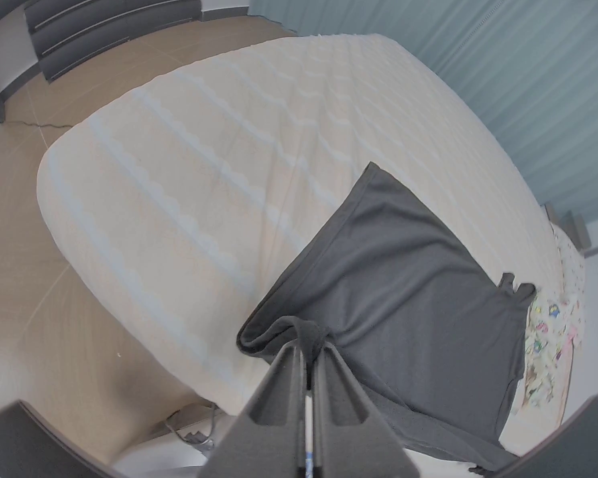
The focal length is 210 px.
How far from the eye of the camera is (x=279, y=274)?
0.209 metres

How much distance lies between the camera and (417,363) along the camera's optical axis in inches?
8.82

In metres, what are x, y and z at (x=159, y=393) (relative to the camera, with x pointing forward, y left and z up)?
(0.424, 0.385, -0.419)

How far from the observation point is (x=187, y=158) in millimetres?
220

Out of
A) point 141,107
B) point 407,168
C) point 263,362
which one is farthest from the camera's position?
point 407,168

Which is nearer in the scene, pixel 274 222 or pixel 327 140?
pixel 274 222

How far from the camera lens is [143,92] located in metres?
0.222

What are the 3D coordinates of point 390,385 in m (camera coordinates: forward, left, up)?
(0.206, -0.109, -0.176)

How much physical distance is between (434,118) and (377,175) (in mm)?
430

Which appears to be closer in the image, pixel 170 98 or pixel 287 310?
pixel 287 310

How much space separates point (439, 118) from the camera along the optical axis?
1.660 ft

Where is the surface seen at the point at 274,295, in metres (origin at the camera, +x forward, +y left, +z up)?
(0.200, 0.024, -0.055)

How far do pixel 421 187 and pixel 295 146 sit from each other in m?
0.236

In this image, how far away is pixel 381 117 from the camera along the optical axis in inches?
14.93

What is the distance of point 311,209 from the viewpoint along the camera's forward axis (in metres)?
0.249

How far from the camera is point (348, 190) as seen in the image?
0.275m

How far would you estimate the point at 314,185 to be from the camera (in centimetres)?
26.2

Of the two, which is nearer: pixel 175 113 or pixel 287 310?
pixel 287 310

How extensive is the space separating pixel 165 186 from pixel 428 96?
2.701ft

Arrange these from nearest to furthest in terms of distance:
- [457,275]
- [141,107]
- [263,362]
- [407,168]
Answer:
[263,362], [141,107], [457,275], [407,168]

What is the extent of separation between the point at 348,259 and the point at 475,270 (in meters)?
0.291

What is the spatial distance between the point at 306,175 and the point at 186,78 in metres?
0.254

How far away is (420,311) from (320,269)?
15.8 cm
